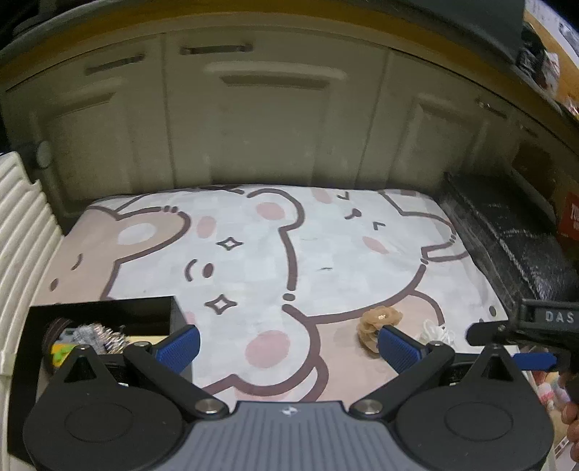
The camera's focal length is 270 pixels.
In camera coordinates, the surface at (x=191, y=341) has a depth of 115 mm.
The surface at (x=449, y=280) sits 384 mm from the camera.
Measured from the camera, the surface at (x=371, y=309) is 290 mm away.
